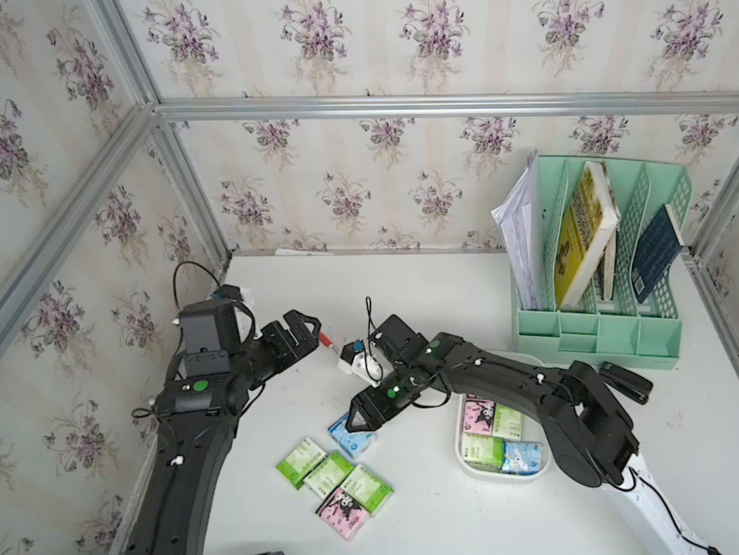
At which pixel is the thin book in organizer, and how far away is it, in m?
(609, 266), 1.053 m
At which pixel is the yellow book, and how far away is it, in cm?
(578, 263), 99.6 cm
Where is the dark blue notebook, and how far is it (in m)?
(651, 260), 1.087 m
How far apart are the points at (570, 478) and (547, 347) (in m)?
0.402
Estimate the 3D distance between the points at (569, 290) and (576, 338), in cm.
11.2
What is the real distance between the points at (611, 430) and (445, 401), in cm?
27.8
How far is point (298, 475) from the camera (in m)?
0.855
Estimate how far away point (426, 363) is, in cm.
73.7
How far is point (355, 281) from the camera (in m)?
1.201
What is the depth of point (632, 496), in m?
0.609
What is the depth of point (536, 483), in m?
0.869
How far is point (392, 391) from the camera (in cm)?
82.2
